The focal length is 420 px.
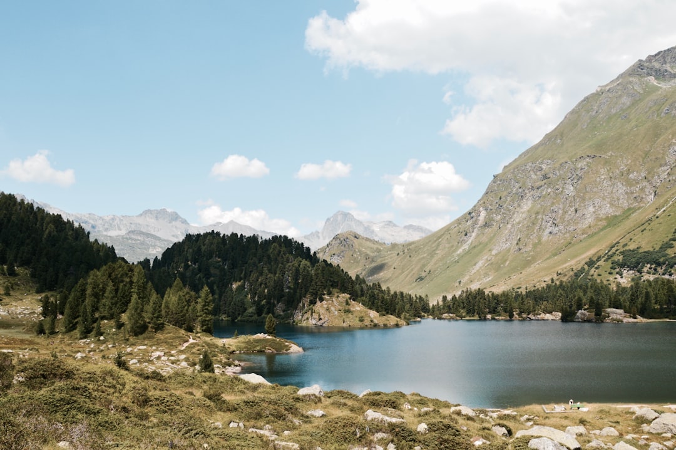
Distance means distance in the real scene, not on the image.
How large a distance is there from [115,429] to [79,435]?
3.49 meters

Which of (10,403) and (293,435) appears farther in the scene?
(293,435)

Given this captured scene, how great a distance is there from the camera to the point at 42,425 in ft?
73.3

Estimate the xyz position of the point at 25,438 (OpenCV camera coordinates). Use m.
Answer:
(-14.60, 9.97, 19.50)

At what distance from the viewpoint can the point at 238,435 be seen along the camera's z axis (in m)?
27.6

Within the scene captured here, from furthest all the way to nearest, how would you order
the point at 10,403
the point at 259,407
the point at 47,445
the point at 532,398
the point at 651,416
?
the point at 532,398 > the point at 651,416 > the point at 259,407 > the point at 10,403 > the point at 47,445

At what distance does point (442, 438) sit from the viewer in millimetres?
32625

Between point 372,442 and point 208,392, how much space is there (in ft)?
59.0

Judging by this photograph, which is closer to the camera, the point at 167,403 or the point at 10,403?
the point at 10,403

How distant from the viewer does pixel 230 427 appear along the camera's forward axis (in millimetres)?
29859

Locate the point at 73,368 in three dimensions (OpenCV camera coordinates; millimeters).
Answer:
(-21948, 11870, 34594)

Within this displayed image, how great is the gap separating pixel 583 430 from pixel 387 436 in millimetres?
23447

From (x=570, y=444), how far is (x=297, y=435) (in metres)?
22.6

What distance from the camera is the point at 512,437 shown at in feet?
129

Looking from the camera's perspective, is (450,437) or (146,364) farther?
(146,364)

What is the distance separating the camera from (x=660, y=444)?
1538 inches

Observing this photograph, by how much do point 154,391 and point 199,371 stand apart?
2494cm

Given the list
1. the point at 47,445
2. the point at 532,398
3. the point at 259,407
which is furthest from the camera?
the point at 532,398

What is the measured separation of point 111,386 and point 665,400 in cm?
7979

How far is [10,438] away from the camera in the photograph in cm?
1880

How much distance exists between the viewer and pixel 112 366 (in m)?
43.2

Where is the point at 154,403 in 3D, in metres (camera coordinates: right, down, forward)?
(-14.17, 13.74, 32.16)

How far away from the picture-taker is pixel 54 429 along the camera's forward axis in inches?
882
